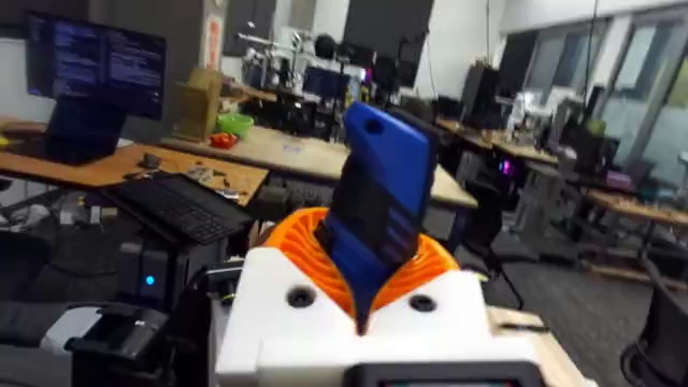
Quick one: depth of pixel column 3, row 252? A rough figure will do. 1.4 metres
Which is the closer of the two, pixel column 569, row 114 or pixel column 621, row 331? pixel column 621, row 331
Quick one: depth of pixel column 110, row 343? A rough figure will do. 0.3 metres
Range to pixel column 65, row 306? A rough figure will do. 0.4 metres
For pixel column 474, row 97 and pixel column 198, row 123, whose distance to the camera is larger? pixel column 474, row 97
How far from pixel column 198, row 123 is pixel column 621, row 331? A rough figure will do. 3.0 metres
